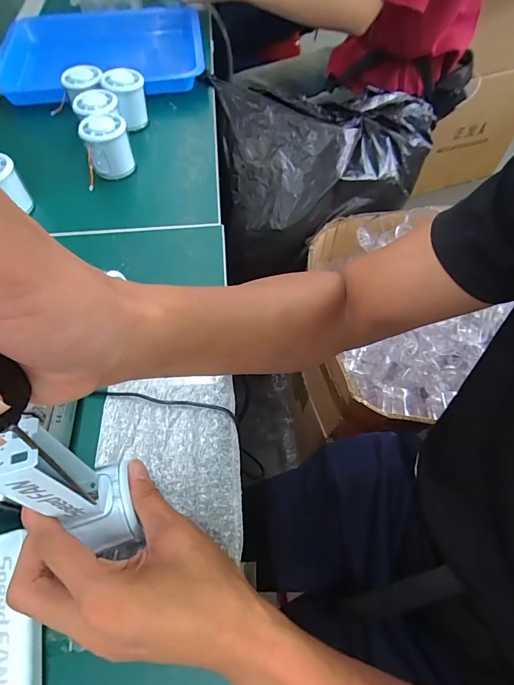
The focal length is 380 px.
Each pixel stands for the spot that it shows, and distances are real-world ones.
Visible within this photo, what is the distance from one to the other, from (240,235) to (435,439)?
500mm

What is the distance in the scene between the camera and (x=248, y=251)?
29.66 inches

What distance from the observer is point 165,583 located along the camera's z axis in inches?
8.05

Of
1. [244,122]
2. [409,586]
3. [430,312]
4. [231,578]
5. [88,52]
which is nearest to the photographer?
[231,578]

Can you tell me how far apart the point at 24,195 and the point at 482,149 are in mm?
1730

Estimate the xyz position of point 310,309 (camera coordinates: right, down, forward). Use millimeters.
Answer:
(40, -24, 286)

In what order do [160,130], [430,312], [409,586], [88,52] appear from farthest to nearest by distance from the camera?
1. [88,52]
2. [160,130]
3. [409,586]
4. [430,312]

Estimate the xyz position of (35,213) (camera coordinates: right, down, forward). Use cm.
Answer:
(-28.9, -16.7, 50.0)

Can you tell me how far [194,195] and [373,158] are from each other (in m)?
0.454

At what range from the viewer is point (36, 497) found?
0.235 meters

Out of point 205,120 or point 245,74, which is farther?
point 245,74

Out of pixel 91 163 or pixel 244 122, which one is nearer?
pixel 91 163

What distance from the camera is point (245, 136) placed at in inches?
26.07

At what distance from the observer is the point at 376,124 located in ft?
2.618

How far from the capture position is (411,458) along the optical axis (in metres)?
0.435

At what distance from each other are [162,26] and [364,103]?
1.380 ft

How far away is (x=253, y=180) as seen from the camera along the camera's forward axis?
0.683 meters

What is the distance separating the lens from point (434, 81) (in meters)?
0.935

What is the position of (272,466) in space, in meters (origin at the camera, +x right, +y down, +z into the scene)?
(0.042, 0.348, 1.053)

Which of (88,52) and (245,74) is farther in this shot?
(245,74)

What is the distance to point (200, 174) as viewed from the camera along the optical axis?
53.6 centimetres

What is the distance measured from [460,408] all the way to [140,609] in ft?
0.936

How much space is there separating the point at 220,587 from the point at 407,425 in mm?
423
